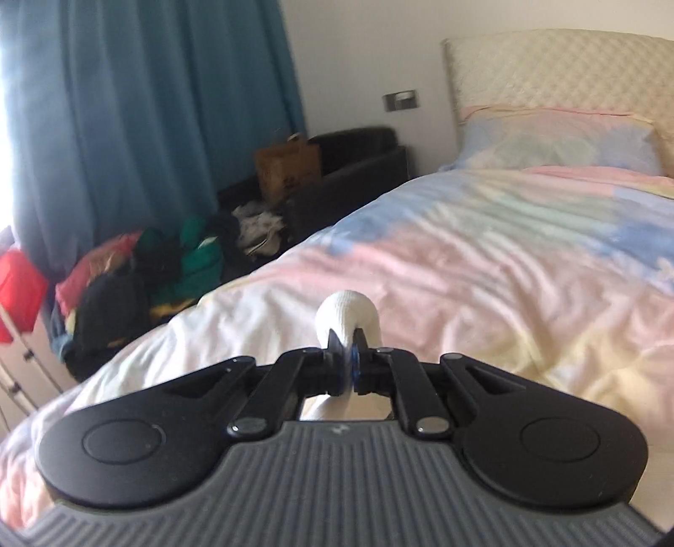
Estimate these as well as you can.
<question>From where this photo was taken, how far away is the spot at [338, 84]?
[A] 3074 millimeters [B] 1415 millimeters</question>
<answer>B</answer>
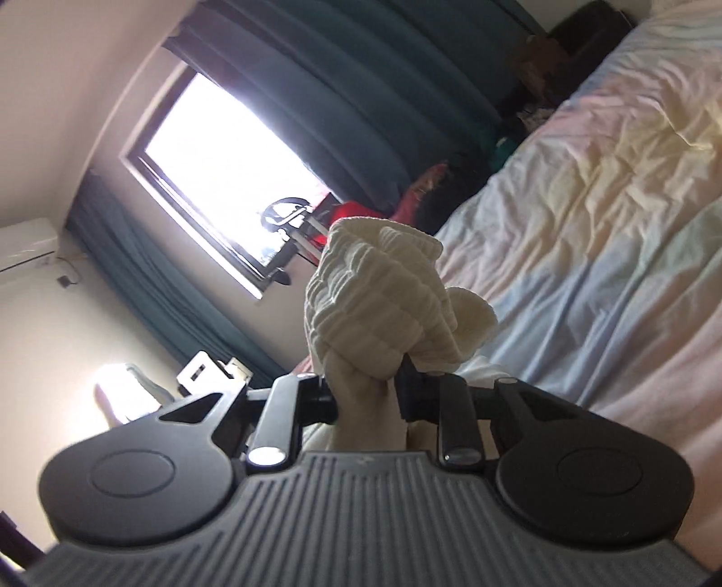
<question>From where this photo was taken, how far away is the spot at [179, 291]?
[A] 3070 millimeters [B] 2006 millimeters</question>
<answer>B</answer>
